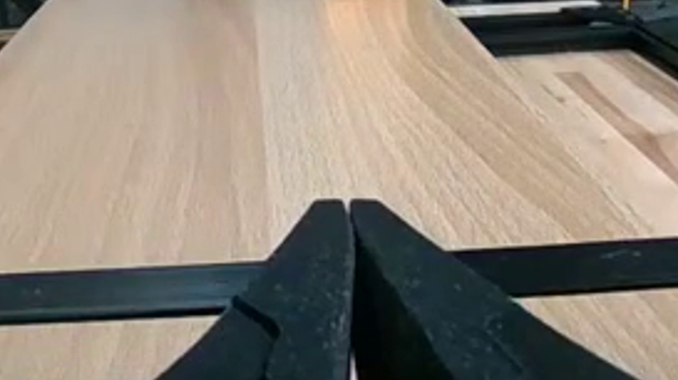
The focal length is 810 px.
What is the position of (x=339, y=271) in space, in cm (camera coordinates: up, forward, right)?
(-0.8, 8.3, 0.0)

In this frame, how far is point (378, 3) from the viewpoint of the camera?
1.271 ft

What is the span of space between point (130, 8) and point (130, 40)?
0.176ft

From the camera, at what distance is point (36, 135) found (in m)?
0.246

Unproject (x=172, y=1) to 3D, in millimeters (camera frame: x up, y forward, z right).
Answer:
(96, 395, -85)

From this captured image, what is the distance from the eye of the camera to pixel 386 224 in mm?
97

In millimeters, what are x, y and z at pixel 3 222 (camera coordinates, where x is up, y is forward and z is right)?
(-8, 198, -85)

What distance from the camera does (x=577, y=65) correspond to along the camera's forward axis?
29.22 inches

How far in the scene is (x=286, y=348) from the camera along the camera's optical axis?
0.067m

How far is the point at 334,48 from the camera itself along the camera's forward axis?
0.325 meters

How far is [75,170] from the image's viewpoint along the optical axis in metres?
0.225

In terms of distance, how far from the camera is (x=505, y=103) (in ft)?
0.892

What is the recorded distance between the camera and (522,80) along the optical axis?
709mm
